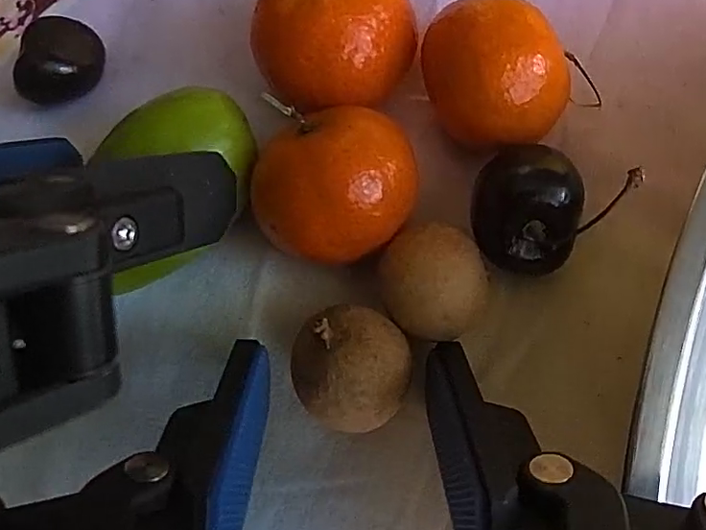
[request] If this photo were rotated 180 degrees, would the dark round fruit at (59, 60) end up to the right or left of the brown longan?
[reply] Right.
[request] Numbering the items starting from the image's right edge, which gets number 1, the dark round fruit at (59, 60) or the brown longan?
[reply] The brown longan.
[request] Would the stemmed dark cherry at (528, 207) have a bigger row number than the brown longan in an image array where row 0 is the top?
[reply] No.
